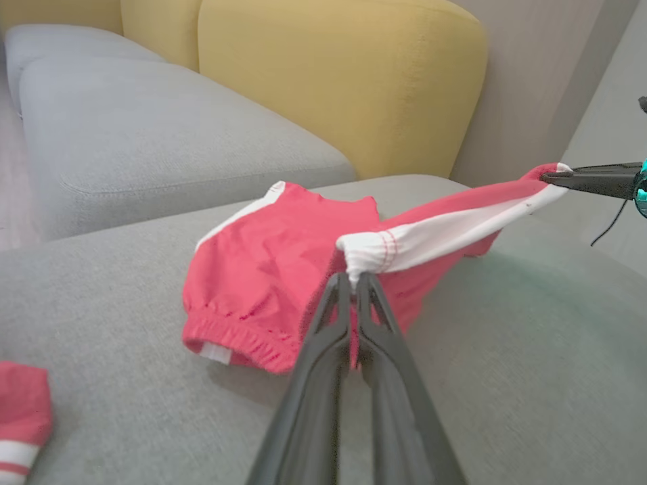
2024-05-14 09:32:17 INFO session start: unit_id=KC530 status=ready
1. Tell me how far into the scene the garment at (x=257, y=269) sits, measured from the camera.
~10.0 inches
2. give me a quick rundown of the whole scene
Two grippers are holding a piece of red and white clothing above a grey upholstered surface, with one part stretched between them. Another bit of red and white fabric sits at the lower left edge. Behind are grey cushions and yellow padded backs, like a sofa.
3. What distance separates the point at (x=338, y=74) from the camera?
~31.7 inches
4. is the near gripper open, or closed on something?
It's closed on a white-trimmed part of the fabric.
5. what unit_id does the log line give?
The unit_id in the log line is KC530.
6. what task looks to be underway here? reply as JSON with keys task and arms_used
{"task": "handling a garment, possibly to spread or fold it", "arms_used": 2}
